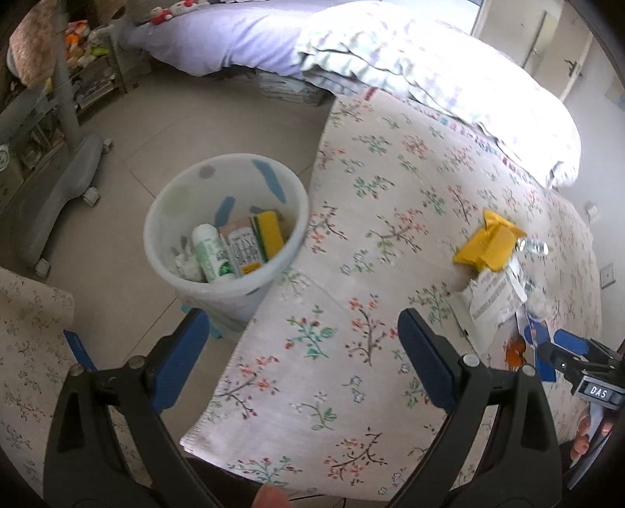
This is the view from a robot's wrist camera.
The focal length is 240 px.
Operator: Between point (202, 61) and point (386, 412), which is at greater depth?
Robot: point (202, 61)
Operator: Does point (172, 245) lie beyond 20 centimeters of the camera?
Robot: Yes.
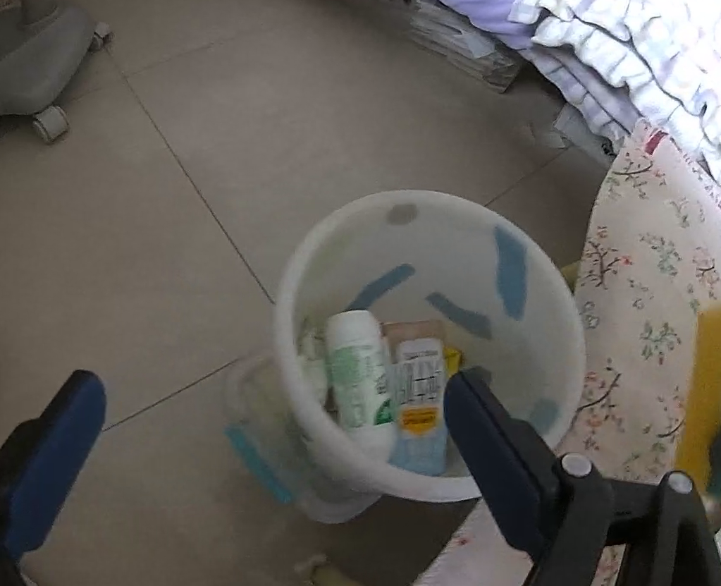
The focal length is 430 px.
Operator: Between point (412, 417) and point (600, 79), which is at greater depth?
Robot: point (600, 79)
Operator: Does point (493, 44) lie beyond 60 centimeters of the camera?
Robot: Yes.
